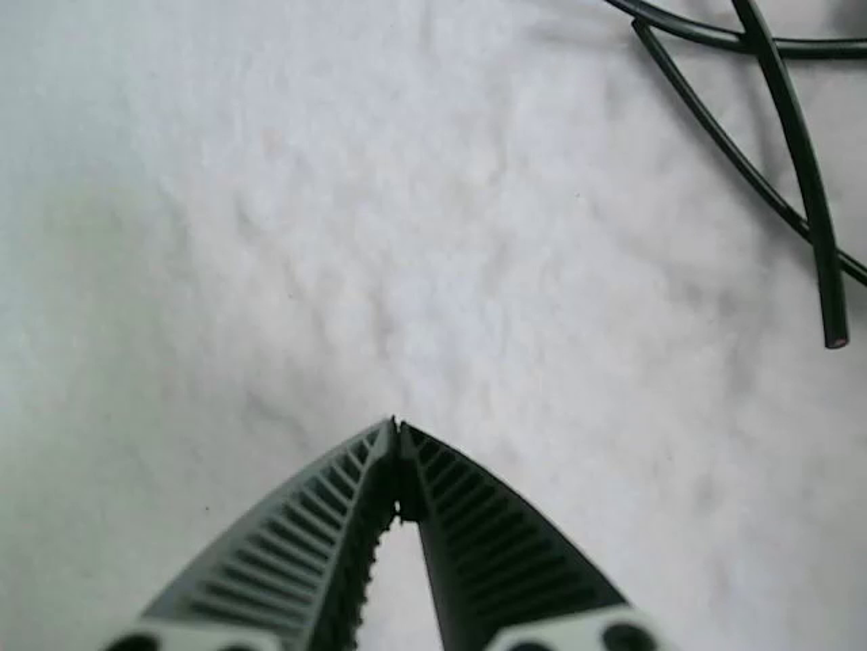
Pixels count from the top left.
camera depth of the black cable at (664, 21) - 6.6 inches
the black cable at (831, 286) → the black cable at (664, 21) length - 3.3 inches
